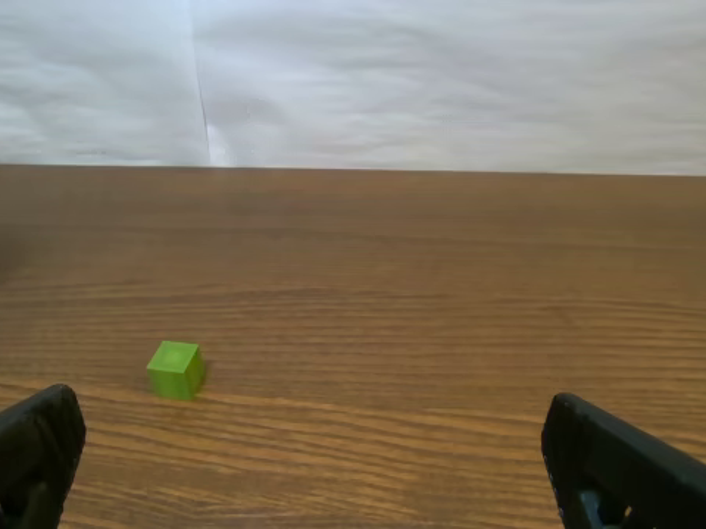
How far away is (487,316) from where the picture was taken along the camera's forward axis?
1.289 feet

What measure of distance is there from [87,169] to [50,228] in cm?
17.0

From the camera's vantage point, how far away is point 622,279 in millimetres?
438

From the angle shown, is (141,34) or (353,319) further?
(141,34)

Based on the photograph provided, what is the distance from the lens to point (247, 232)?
0.497m

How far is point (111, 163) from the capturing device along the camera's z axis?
65.2cm

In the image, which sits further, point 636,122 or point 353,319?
point 636,122

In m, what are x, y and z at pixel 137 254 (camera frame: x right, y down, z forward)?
(-0.213, -0.010, 0.458)

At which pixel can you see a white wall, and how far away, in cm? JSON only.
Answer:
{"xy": [431, 74], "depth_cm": 57.0}

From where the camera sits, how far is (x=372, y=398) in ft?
1.039

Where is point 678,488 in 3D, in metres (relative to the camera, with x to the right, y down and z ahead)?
(0.044, 0.031, 0.069)

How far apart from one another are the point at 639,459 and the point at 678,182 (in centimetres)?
64.6

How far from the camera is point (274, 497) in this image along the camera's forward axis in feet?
0.840

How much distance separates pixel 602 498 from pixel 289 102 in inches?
22.64

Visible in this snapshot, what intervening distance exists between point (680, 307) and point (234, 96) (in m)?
0.511

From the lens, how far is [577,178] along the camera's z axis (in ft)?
2.038

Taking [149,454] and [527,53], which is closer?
[149,454]

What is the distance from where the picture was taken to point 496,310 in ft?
1.307
